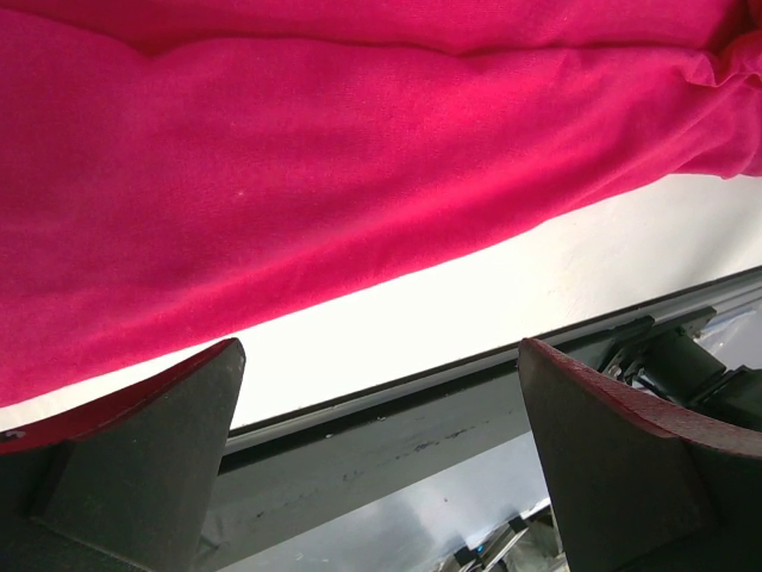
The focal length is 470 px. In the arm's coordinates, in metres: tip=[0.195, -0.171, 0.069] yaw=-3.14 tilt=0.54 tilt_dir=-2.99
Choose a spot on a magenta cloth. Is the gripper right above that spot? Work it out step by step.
Magenta cloth: pixel (223, 166)
Where the gripper would land: (311, 255)
Gap right in the image: about -0.022 m
Gap up in the image: about 0.045 m
Image right, in the arm's axes = (cos(yaw), sin(yaw)) = (cos(-3.14), sin(-3.14)) = (-1.000, -0.002)
Image up, in the arm's axes = (-sin(yaw), cos(yaw)) = (0.002, -1.000)
Move = gap right * image right + gap up * image up = -0.022 * (-1.000, -0.002) + 0.045 * (0.002, -1.000) = (0.022, -0.045) m
New position = tip + move = (0.195, -0.171) + (0.022, -0.045) = (0.217, -0.216) m
Distance to move = sqrt(0.022^2 + (-0.045)^2) = 0.050 m
Lined up (within 0.02 m)? 0.050 >= 0.02, so no
